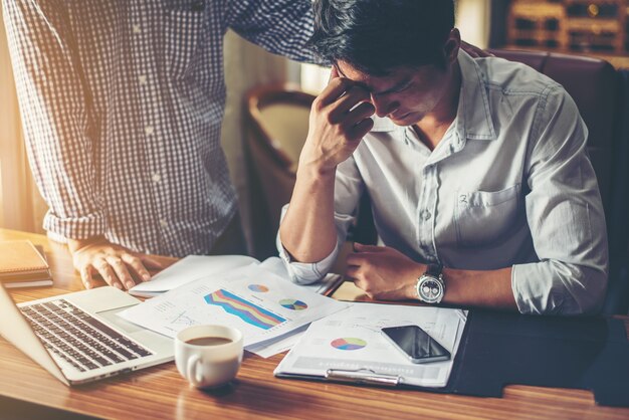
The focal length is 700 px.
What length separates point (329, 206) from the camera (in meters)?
1.42

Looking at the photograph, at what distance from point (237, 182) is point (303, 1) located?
1.41 meters

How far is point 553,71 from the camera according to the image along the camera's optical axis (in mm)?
1678

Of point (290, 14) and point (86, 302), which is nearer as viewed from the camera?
point (86, 302)

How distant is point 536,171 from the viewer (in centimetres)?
137

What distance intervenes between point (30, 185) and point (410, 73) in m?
1.17

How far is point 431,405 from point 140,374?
428mm

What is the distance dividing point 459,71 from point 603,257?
18.6 inches

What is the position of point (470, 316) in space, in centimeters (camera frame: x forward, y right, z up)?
(124, 28, -19)

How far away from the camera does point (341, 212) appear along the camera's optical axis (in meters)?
1.55

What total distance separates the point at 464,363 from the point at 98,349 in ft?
1.86

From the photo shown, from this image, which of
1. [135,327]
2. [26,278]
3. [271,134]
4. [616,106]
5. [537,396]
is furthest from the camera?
[271,134]

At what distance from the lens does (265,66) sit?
3479 mm

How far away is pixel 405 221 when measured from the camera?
5.11 feet

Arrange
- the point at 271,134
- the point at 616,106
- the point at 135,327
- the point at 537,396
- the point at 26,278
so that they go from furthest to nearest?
the point at 271,134 > the point at 616,106 > the point at 26,278 > the point at 135,327 > the point at 537,396

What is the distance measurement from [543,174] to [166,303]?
751 mm

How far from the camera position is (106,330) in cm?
117

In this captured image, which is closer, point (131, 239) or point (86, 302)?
point (86, 302)

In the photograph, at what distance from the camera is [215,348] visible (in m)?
0.97

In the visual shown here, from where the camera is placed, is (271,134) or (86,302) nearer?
(86,302)

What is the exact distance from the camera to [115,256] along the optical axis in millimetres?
1469

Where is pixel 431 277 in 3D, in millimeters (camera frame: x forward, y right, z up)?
(1285, 215, -124)

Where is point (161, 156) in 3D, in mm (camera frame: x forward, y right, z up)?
(1808, -395, 139)
